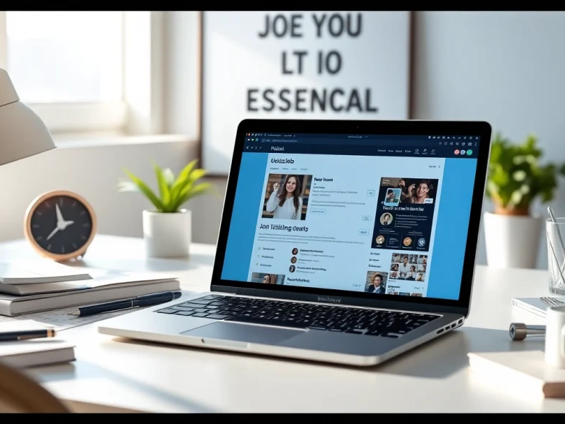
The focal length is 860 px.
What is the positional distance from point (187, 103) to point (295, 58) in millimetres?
505

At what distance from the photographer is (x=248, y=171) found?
1349 mm

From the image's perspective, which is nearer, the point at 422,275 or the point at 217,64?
the point at 422,275

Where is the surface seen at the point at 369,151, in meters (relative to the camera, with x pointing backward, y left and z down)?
(-1.28, -0.13, -0.09)

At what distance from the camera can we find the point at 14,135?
1422 mm

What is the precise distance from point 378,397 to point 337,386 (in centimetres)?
5

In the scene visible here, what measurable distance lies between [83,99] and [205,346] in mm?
2500

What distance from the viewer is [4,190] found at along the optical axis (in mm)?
2471

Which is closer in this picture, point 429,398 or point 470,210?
point 429,398

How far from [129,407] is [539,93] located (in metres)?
3.00

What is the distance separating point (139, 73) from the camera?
360cm

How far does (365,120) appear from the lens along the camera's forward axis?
1296 millimetres

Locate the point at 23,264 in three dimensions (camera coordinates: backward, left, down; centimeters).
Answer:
(-140, 42, 9)

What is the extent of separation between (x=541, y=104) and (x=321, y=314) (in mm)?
2622

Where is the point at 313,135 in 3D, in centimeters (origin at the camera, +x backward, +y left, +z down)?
(-133, -5, -12)

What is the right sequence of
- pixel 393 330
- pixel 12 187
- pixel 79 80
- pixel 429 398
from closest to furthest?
pixel 429 398 → pixel 393 330 → pixel 12 187 → pixel 79 80

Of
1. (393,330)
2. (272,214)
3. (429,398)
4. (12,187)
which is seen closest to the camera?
(429,398)

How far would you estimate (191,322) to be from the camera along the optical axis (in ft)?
3.71

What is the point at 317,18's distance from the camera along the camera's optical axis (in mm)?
3654

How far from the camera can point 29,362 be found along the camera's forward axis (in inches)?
38.0

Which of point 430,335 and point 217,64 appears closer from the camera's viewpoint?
point 430,335

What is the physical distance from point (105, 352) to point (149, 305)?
10.9 inches

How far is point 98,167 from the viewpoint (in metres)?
2.99
